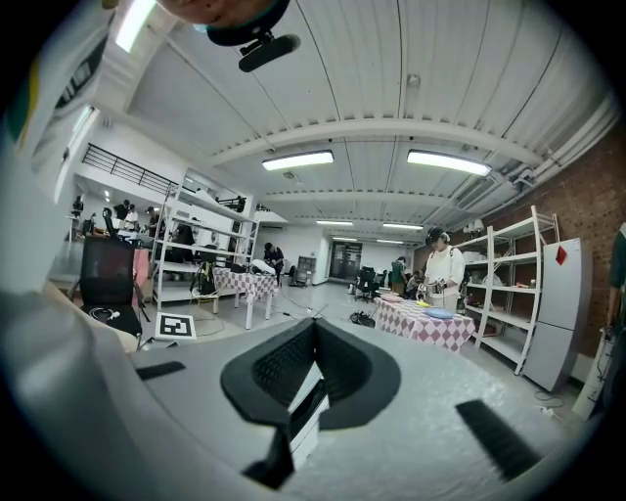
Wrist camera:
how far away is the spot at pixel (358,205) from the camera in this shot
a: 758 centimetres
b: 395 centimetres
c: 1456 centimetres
b
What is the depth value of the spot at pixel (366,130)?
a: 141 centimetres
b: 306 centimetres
a
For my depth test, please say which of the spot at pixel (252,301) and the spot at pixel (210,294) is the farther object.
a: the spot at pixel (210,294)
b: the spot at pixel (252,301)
b
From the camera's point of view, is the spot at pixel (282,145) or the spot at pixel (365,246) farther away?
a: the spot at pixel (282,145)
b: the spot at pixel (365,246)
b
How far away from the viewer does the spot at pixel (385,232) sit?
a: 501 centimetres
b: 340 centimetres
a
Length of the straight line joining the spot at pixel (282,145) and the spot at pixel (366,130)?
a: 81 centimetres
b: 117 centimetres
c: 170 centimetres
b
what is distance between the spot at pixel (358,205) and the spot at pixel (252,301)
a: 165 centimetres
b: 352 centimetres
b
